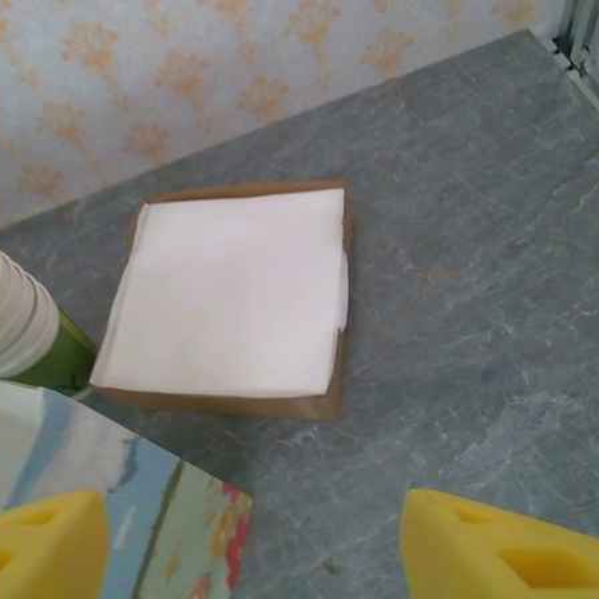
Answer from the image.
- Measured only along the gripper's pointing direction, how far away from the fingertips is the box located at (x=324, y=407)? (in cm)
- around 26.3 centimeters
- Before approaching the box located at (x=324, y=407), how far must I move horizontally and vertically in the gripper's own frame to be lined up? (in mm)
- 56 millimeters right, 166 millimeters down
